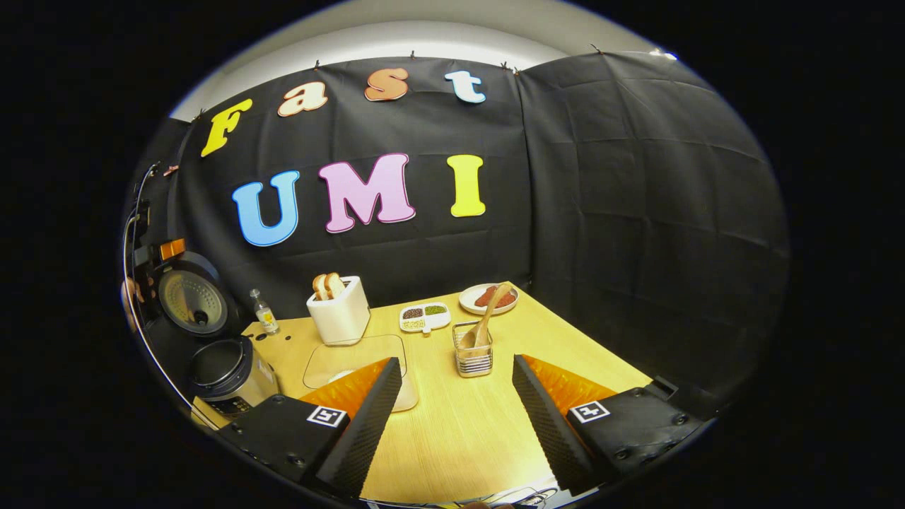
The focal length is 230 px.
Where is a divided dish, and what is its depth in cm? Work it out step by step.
Position in the image: (425, 318)
Endpoints: (399, 321), (450, 315)
Apparent size = sqrt((450 - 399)^2 + (321 - 315)^2) = 51 px
Physical size: about 17.0 cm
Depth = focal length * physical size / apparent size = 230 * 17.0 / 51 = 76.7 cm
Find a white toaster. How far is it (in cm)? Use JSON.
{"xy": [339, 317], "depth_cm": 56.6}
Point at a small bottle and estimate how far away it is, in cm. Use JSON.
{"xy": [265, 318], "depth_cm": 58.8}
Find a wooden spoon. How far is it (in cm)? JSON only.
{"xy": [483, 318], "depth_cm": 46.8}
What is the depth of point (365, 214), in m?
0.83
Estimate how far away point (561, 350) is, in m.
0.47
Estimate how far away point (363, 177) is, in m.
0.80
